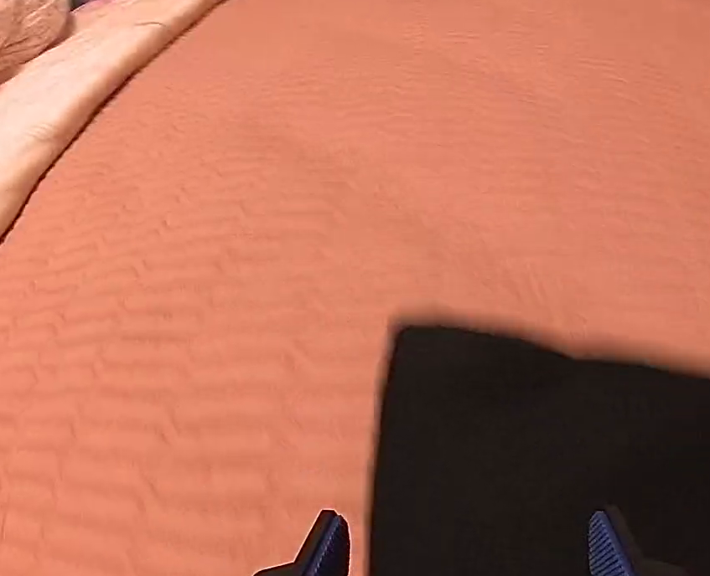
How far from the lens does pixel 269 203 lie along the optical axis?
40.1cm

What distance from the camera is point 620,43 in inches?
20.67

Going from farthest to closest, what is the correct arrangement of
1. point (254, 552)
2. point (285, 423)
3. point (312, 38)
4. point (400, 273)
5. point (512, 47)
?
point (312, 38), point (512, 47), point (400, 273), point (285, 423), point (254, 552)

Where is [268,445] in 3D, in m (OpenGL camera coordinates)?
(-0.046, -0.077, -0.257)

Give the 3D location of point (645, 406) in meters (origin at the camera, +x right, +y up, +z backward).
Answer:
(0.134, -0.052, -0.214)

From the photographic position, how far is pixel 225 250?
37.4cm

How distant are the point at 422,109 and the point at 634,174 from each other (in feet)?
0.642

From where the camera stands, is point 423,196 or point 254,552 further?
point 423,196

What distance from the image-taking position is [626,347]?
24.6cm

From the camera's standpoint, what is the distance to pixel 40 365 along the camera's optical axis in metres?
0.350

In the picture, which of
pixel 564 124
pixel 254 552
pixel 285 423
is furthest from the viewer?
pixel 564 124

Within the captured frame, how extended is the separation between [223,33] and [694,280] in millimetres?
805

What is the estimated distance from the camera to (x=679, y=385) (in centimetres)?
21.8

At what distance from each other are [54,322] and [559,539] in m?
0.391

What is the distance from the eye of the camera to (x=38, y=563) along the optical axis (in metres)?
0.241

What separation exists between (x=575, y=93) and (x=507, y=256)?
0.785 ft

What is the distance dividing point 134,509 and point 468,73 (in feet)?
1.554

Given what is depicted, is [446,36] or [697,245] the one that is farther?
[446,36]

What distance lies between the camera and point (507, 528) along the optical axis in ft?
0.623

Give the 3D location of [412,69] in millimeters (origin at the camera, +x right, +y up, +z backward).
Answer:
(49, 235, -527)

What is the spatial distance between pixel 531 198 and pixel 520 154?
58mm

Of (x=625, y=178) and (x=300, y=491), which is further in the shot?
(x=625, y=178)

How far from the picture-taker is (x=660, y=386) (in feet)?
0.722
